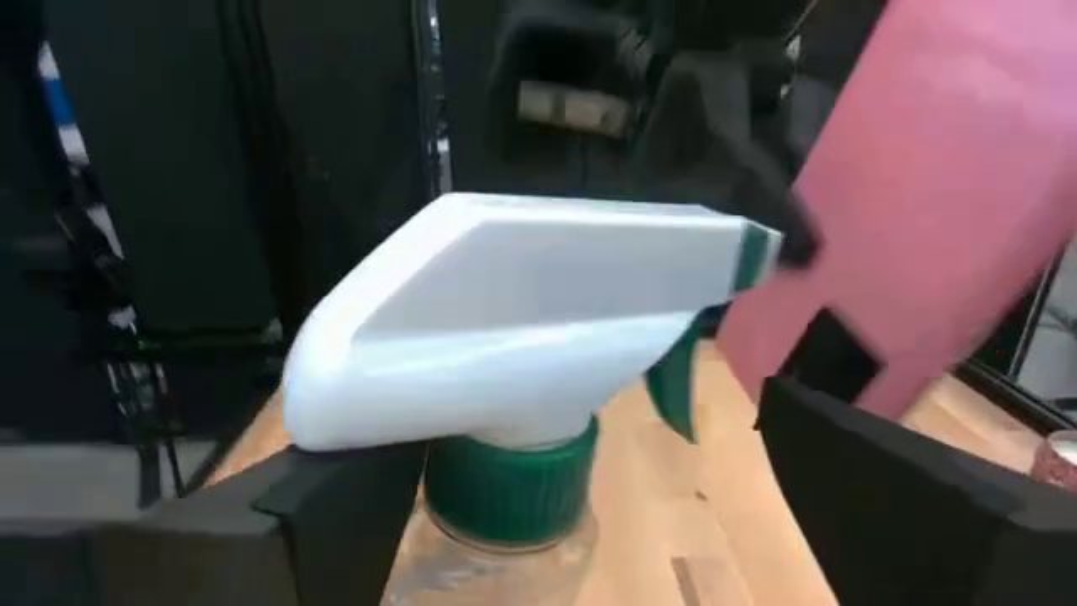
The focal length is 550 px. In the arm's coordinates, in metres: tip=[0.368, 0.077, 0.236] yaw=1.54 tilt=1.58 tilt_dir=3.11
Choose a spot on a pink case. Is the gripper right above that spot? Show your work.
Pink case: at (936, 184)
Spot straight below the gripper: below the picture
Offset right in the picture ≈ 0.087 m
Offset up in the picture ≈ 0.037 m
Picture right, in the arm's axes = (cos(yaw), sin(yaw)) = (cos(1.54), sin(1.54)) = (0.031, 1.000)
Picture up, in the arm's axes = (-sin(yaw), cos(yaw)) = (-1.000, 0.031)
Move = offset right × picture right + offset up × picture up = 0.087 × (0.031, 1.000) + 0.037 × (-1.000, 0.031) = (-0.034, 0.088) m
Goal = tip + move = (0.368, 0.077) + (-0.034, 0.088) = (0.334, 0.165) m
Distance to move = √((-0.034)² + 0.088²) = 0.094 m
Lined up (within 0.02 m)? 0.094 ≥ 0.02, so no
